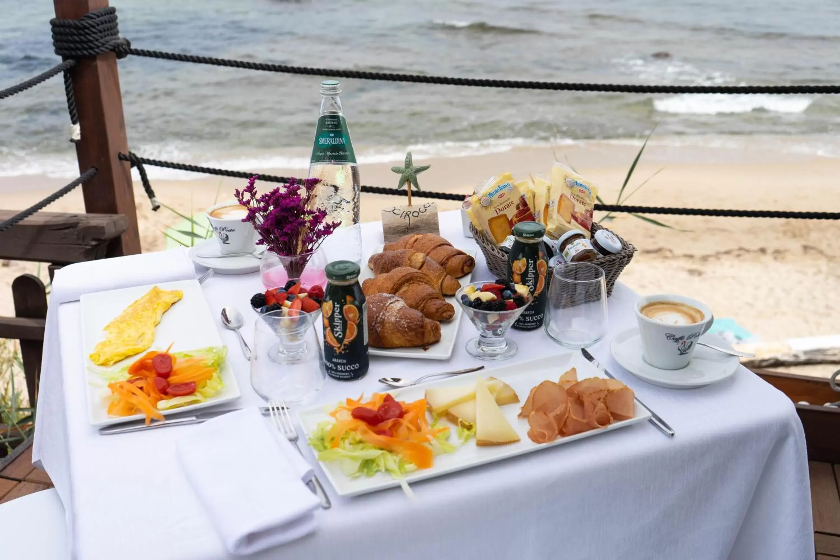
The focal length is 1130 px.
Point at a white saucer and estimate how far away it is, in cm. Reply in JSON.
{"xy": [675, 378], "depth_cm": 136.6}
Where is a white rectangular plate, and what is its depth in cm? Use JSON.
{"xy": [471, 450], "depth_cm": 123.9}
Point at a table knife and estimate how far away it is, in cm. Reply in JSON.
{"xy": [171, 421], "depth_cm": 129.1}
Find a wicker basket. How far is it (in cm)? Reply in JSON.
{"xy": [604, 262], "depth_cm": 152.5}
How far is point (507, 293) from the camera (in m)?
1.407
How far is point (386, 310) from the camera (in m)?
1.437
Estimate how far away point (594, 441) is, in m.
1.272
